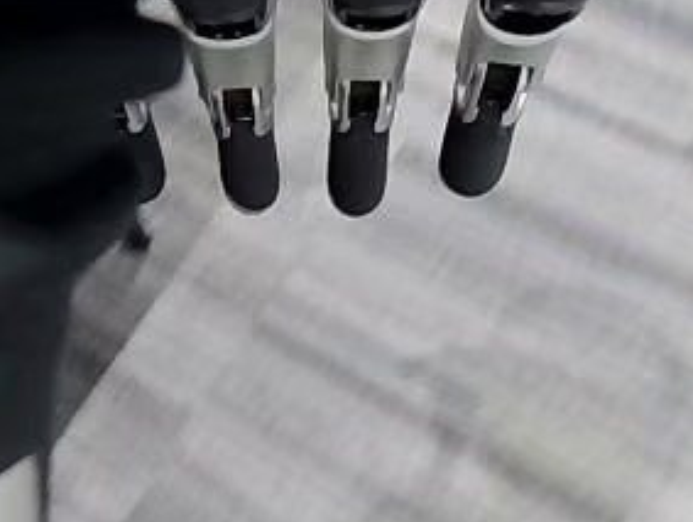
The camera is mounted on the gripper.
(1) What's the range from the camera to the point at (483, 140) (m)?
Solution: Looks like 0.164 m.
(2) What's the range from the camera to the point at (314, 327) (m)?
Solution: Looks like 0.622 m.
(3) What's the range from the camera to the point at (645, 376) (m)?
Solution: Looks like 0.604 m.
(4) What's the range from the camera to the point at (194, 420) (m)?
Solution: Looks like 0.590 m.
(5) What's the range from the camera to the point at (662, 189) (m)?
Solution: Looks like 0.669 m.
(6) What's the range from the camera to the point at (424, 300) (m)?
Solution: Looks like 0.632 m.
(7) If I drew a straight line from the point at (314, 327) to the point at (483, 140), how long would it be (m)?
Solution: Looks like 0.467 m.
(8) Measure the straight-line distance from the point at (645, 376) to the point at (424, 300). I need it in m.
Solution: approx 0.178 m
